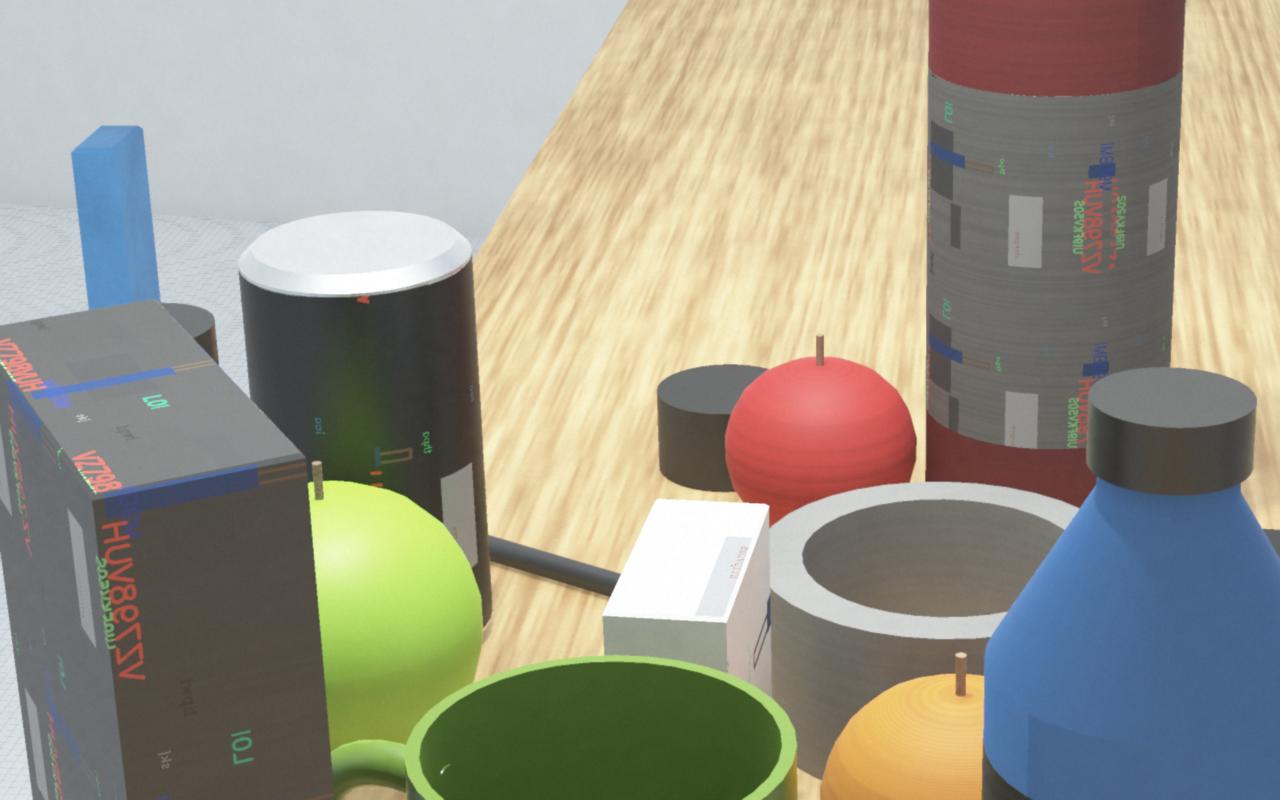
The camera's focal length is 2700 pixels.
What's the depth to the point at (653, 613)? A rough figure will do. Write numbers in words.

sixty-two centimetres

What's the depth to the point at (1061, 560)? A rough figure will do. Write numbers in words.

fifty centimetres

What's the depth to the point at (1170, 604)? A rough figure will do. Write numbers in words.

forty-eight centimetres

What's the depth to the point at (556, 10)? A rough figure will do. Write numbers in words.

three hundred twenty-eight centimetres

